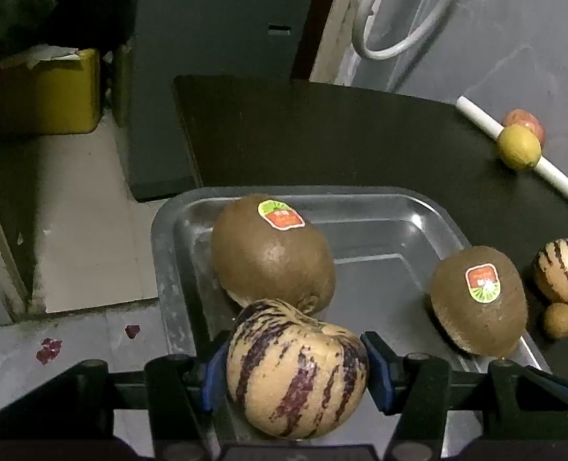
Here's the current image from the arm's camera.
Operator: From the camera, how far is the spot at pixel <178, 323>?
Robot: 16.4 centimetres
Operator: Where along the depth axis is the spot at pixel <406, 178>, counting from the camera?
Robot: 32.9 centimetres
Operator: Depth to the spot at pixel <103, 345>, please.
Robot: 89.6 centimetres
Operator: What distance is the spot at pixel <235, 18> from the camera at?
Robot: 92.4 centimetres
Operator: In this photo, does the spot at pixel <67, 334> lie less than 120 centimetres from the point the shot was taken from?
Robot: yes
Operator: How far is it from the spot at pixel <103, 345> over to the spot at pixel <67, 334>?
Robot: 10.8 centimetres
